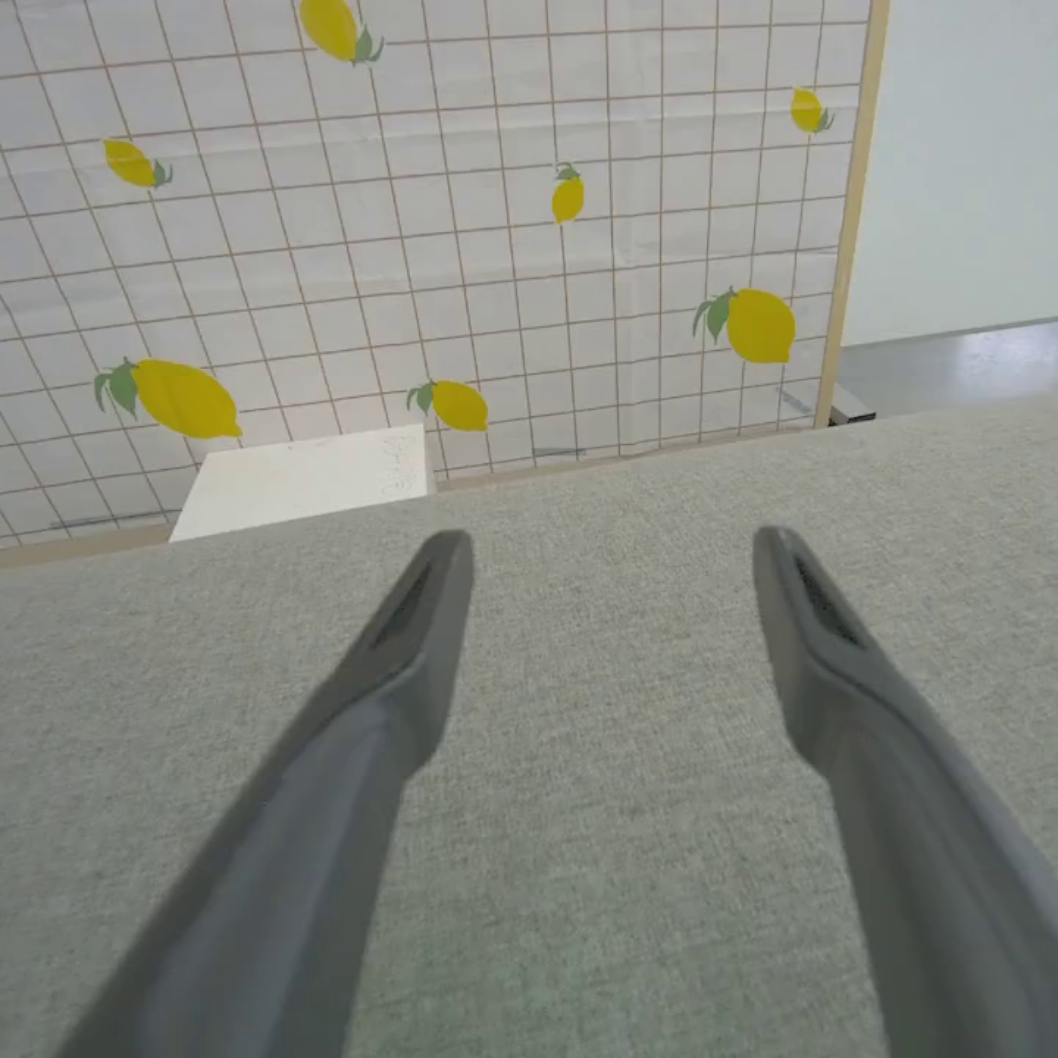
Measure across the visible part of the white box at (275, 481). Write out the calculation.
Actual size ≈ 22.9 cm
Opposite edges: (187, 498), (427, 454)
Size in the image = sqrt((427 - 187)^2 + (498 - 454)^2) = 244 px
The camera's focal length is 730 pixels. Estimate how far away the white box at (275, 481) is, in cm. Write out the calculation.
Distance = focal length * actual size / size in the image = 730 * 22.9 / 244 = 68.5 cm
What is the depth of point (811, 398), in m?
0.87
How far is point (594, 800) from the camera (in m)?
0.15
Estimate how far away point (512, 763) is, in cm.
16.3
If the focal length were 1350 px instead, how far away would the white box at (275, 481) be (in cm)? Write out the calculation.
Distance = focal length * actual size / size in the image = 1350 * 22.9 / 244 = 126.7 cm
